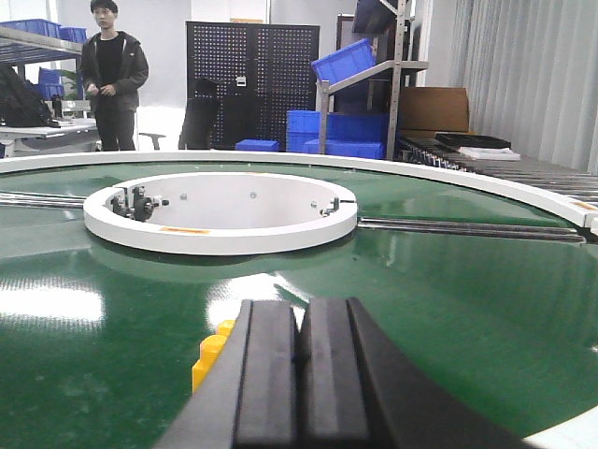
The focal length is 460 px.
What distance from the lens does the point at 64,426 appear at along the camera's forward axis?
0.36 m

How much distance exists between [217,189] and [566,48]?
227.1 cm

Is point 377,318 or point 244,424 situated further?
point 377,318

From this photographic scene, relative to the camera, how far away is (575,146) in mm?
2439

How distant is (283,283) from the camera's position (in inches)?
25.92

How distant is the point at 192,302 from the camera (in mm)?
587

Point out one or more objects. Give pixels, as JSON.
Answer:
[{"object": "yellow brick", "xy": [211, 354]}]

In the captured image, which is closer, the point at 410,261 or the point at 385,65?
the point at 410,261

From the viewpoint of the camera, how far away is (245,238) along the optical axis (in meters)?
0.75

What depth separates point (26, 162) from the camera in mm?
1449

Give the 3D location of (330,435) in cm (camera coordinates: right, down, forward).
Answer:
(0.5, 3.7, 7.6)

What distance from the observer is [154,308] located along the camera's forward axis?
0.57 m

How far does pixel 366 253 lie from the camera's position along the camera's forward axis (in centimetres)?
79.4

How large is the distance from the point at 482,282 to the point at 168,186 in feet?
2.77

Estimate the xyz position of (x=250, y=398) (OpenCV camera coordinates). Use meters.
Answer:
(-0.008, 0.033, 0.082)

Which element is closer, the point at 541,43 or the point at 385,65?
the point at 385,65

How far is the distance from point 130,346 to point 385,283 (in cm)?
35.5
